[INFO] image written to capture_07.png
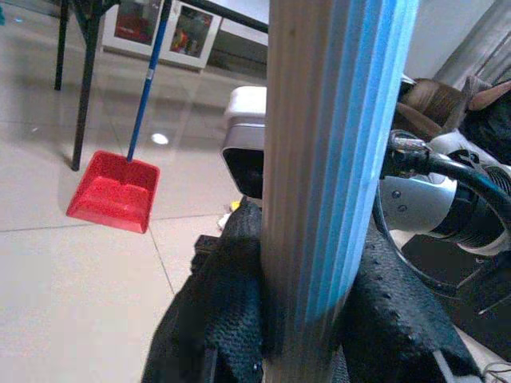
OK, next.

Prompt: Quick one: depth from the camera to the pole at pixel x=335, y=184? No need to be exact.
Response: approximately 55 mm

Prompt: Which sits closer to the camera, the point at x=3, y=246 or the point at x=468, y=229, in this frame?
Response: the point at x=468, y=229

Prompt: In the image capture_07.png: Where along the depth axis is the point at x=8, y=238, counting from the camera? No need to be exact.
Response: approximately 881 mm

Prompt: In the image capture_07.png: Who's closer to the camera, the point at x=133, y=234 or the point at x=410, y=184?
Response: the point at x=410, y=184

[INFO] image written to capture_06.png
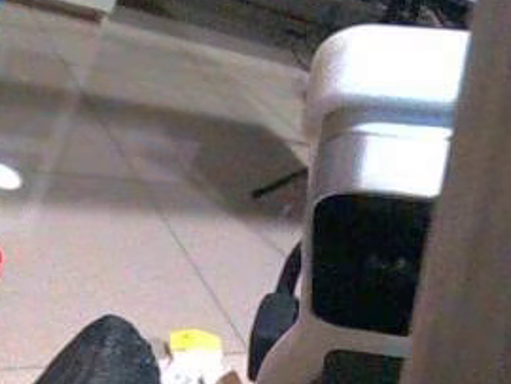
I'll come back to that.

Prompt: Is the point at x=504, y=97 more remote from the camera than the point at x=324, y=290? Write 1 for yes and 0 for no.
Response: 0

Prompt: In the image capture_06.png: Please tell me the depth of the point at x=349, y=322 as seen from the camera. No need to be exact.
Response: approximately 146 mm

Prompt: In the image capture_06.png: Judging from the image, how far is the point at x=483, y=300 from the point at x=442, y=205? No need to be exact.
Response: approximately 9 mm

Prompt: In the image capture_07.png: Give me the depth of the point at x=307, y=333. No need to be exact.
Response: approximately 68 mm

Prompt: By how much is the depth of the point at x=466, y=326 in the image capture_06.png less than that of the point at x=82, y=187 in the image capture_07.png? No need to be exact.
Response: 996 mm

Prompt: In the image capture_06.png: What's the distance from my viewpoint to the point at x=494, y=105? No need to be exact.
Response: approximately 62 mm

